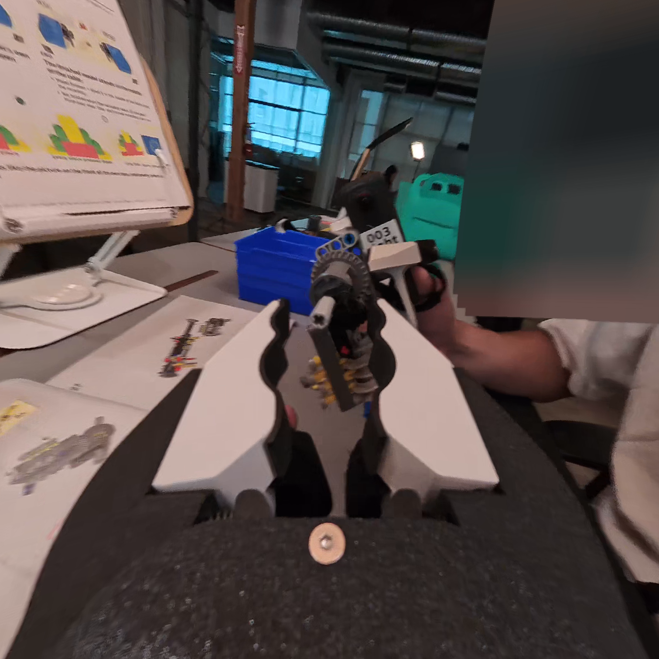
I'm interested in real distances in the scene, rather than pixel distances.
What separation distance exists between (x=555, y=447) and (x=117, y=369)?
0.49m

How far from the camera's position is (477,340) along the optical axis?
0.38 metres

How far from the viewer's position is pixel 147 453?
6.8 centimetres

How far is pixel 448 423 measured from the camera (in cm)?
7.5

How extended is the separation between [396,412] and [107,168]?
45.7 cm

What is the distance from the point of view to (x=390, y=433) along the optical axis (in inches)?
2.84

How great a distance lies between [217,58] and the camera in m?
5.11

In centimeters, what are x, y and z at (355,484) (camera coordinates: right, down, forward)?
(2.4, 13.8, 25.9)

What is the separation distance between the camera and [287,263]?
496mm

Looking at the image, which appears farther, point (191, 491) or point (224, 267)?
point (224, 267)

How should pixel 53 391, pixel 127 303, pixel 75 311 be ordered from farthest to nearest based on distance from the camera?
pixel 127 303 → pixel 75 311 → pixel 53 391

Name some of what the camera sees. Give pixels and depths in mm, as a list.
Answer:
- grey table (193, 260): 674 mm
- printed sheet (66, 109): 330 mm
- blue bin (273, 266): 502 mm
- lego assembly (341, 339): 154 mm
- open instruction booklet (139, 347): 363 mm

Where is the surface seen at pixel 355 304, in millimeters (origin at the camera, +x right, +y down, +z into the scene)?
(13, -12, 149)

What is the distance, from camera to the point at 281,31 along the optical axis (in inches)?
175.31

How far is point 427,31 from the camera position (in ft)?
14.04

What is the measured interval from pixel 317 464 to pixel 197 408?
0.651 ft

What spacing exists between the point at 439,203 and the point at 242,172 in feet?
12.66

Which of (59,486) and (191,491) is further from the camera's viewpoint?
(59,486)
